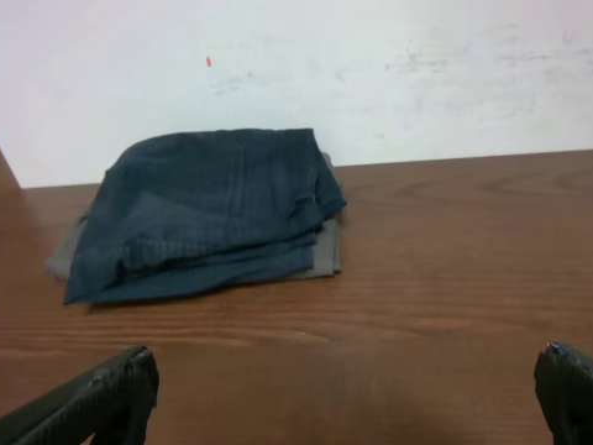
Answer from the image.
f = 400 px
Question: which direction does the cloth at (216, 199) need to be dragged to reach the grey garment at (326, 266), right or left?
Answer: right

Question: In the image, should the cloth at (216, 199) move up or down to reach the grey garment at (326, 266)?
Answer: down

